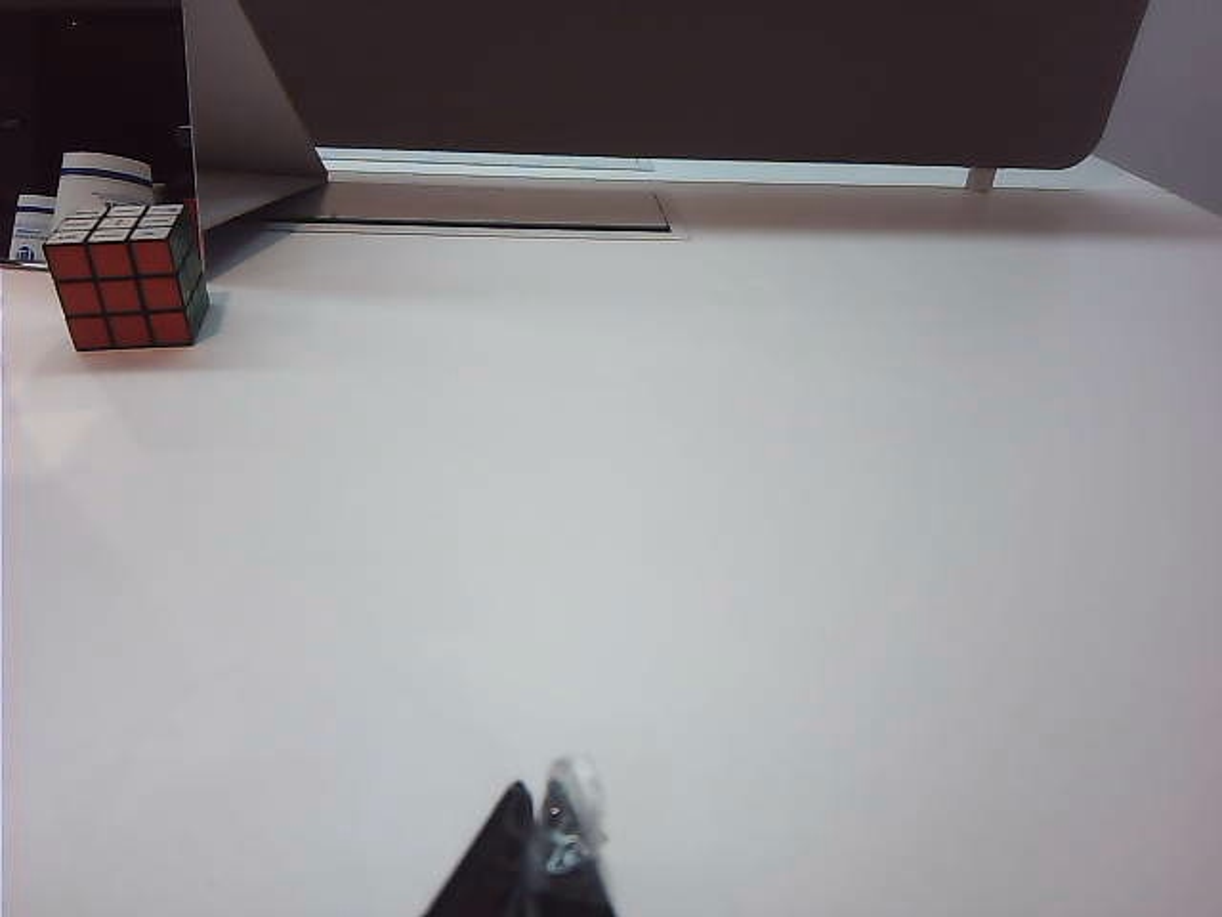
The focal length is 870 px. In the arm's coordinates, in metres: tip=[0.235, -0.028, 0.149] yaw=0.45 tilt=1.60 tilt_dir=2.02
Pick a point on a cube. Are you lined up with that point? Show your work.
Cube: at (125, 266)
Where the gripper would land if lowered straight down: below the picture
Gap right in the picture ≈ -0.242 m
Gap up in the picture ≈ 0.355 m
Picture right, in the arm's axes = (cos(yaw), sin(yaw)) = (cos(0.45), sin(0.45)) = (0.900, 0.435)
Picture up, in the arm's axes = (-sin(yaw), cos(yaw)) = (-0.435, 0.900)
Move = gap right × picture right + gap up × picture up = -0.242 × (0.900, 0.435) + 0.355 × (-0.435, 0.900) = (-0.372, 0.214) m
New position = tip + move = (0.235, -0.028) + (-0.372, 0.214) = (-0.137, 0.186) m
Distance to move = √((-0.372)² + 0.214²) = 0.429 m
Lined up (within 0.02 m)? 0.429 ≥ 0.02, so no
